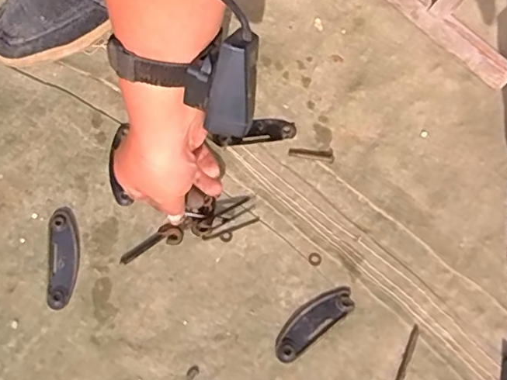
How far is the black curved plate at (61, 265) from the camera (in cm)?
50.2
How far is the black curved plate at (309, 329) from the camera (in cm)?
48.2
